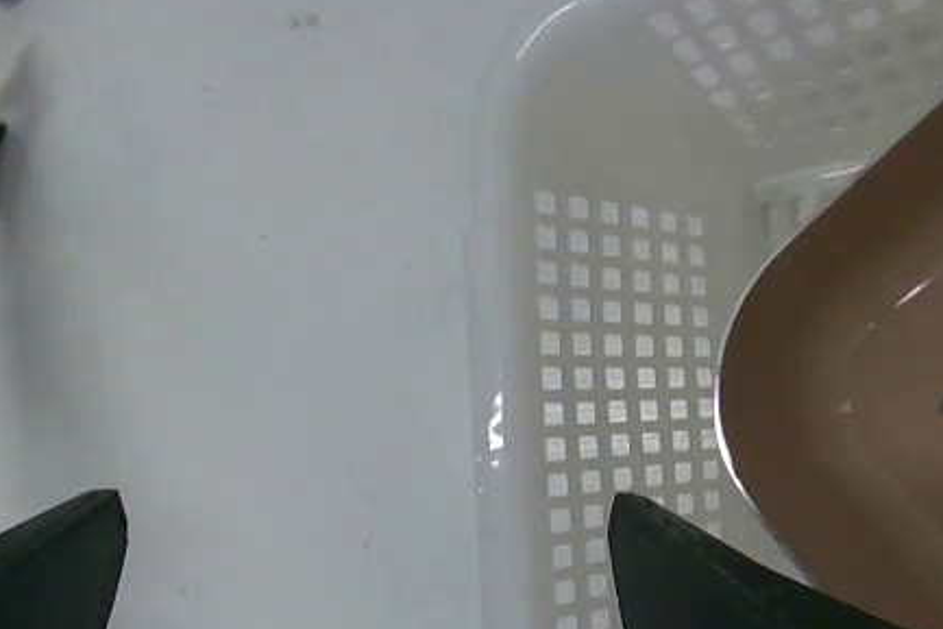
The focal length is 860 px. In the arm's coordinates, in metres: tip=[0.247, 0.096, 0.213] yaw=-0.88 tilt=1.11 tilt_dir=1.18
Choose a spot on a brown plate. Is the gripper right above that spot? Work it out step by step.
Brown plate: at (896, 371)
Going straight down, the gripper lands at: (779, 475)
Offset right in the image ≈ 0.046 m
Offset up in the image ≈ 0.031 m
Image right, in the arm's axes = (cos(yaw), sin(yaw)) = (cos(-0.88), sin(-0.88)) = (0.637, -0.771)
Image up, in the arm's axes = (-sin(yaw), cos(yaw)) = (0.771, 0.637)
Move = offset right × image right + offset up × image up = 0.046 × (0.637, -0.771) + 0.031 × (0.771, 0.637) = (0.053, -0.016) m
New position = tip + move = (0.247, 0.096) + (0.053, -0.016) = (0.300, 0.080) m
Distance to move = √(0.053² + (-0.016)²) = 0.055 m
Lined up (within 0.02 m)? 0.055 ≥ 0.02, so no
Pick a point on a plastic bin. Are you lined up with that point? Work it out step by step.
Plastic bin: at (697, 92)
Going straight down, the gripper lands at: (779, 475)
Offset right in the image ≈ 0.001 m
Offset up in the image ≈ 0.114 m
Image right, in the arm's axes = (cos(yaw), sin(yaw)) = (cos(-0.88), sin(-0.88)) = (0.637, -0.771)
Image up, in the arm's axes = (-sin(yaw), cos(yaw)) = (0.771, 0.637)
Move = offset right × image right + offset up × image up = 0.001 × (0.637, -0.771) + 0.114 × (0.771, 0.637) = (0.089, 0.072) m
New position = tip + move = (0.247, 0.096) + (0.089, 0.072) = (0.336, 0.168) m
Distance to move = √(0.089² + 0.072²) = 0.114 m
Lined up (within 0.02 m)? 0.114 ≥ 0.02, so no
